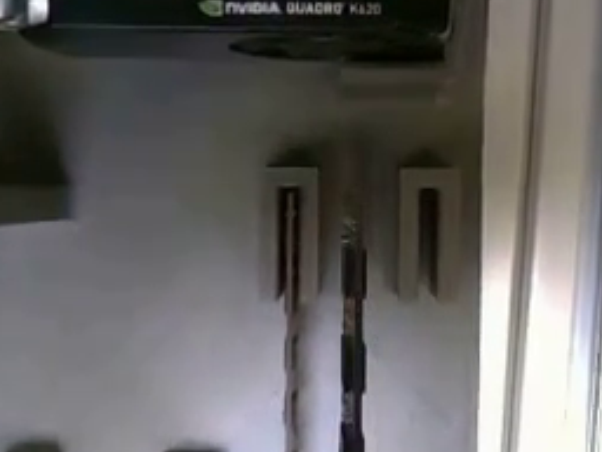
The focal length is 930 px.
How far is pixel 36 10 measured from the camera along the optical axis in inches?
7.57

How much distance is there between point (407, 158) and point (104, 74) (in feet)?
0.29

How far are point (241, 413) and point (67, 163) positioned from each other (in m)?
0.09

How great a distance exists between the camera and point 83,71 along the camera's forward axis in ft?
0.86

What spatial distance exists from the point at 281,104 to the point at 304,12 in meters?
0.07

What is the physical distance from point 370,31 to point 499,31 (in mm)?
82

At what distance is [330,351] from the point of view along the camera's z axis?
262 mm

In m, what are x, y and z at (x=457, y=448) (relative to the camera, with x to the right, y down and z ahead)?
(0.044, 0.063, 0.263)

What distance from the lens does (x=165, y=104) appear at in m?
0.26

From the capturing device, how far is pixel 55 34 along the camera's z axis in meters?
0.20

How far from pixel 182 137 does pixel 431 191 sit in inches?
2.84

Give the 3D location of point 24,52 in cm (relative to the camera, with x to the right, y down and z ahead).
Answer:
(-7.9, -4.9, 26.4)

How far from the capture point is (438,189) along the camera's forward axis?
23.8 cm

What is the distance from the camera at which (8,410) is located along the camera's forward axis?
0.27m

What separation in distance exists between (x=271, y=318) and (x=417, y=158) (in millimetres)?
61

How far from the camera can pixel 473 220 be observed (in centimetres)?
26.1

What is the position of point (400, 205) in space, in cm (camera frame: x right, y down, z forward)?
(2.5, -0.5, 23.9)

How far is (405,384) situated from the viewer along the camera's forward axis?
0.26m
